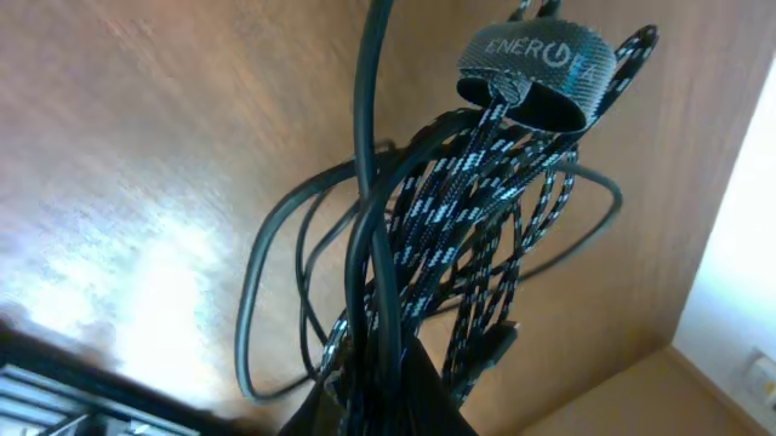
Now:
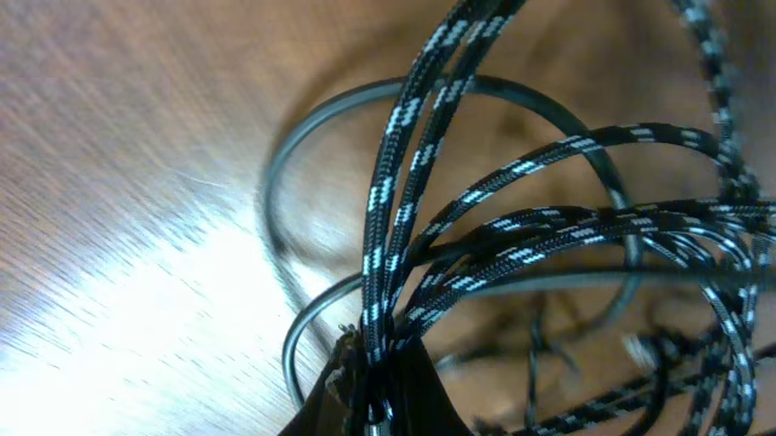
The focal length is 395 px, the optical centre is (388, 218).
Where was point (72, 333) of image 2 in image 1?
out of view
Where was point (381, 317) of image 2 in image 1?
moved
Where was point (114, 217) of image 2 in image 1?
out of view
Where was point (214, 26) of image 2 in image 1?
out of view
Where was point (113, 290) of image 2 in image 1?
out of view
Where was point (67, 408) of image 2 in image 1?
out of view
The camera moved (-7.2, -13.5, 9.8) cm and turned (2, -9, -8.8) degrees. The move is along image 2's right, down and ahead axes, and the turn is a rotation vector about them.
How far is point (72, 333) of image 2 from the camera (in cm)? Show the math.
Match in image 1: out of view, so can't triangulate
Estimated depth ≈ 12.8 cm
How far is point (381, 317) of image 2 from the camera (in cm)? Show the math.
Match in image 1: it moved, so can't triangulate
Estimated depth ≈ 8.5 cm
